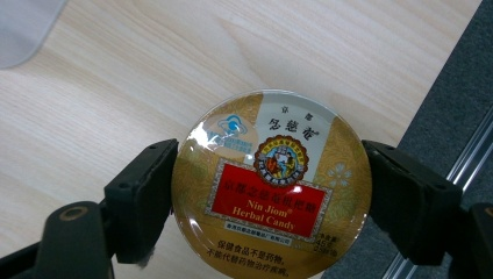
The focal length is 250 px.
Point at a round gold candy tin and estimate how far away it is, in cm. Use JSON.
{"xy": [271, 188], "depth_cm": 8.3}
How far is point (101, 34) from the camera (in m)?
0.155
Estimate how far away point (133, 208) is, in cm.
6.5
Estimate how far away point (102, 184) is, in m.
0.160
